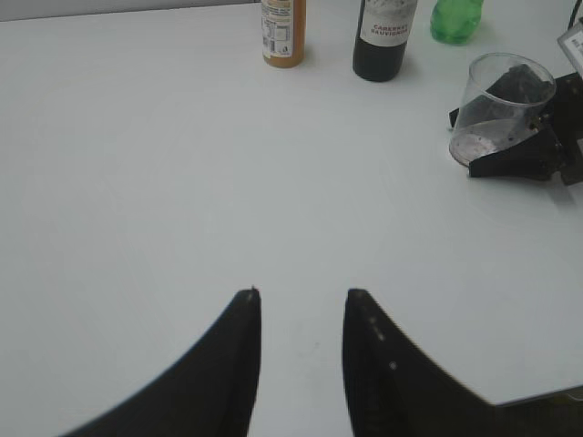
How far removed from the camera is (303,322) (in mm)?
327

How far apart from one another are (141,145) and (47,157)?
0.267ft

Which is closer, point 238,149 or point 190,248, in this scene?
point 190,248

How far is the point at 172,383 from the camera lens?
7.4 centimetres

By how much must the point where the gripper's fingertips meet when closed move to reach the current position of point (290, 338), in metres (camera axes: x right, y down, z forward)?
(-0.005, 0.062, 0.199)

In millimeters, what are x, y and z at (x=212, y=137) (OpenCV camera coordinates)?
(-81, -68, 445)

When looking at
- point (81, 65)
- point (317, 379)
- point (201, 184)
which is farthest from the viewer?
point (81, 65)

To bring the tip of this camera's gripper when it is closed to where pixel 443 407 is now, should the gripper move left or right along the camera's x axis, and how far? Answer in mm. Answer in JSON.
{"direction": "right", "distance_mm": 20}

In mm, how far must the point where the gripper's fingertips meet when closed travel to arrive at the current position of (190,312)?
226

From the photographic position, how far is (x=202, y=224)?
37.7 centimetres

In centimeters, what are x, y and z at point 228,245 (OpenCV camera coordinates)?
(-5.4, 3.2, 36.6)

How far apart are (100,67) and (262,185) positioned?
24.6cm

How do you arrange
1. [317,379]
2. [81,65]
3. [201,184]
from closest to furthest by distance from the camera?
1. [317,379]
2. [201,184]
3. [81,65]

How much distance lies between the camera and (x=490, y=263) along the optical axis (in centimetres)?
36.8

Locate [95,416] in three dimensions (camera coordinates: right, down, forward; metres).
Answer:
(-0.123, 0.131, 0.280)

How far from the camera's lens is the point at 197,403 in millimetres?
68

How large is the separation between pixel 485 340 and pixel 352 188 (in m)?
0.168

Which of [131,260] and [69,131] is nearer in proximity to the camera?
[131,260]

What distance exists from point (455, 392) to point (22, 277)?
1.136 ft

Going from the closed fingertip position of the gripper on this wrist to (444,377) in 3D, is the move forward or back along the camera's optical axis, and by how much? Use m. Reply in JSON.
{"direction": "back", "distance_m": 0.042}

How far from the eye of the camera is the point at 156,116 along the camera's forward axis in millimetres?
458

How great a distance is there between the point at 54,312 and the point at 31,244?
6.6 centimetres

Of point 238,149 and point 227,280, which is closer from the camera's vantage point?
point 227,280

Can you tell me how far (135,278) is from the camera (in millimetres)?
341

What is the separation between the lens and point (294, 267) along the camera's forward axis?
1.170ft

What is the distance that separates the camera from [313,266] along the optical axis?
1.175 ft

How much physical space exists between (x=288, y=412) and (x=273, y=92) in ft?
1.098
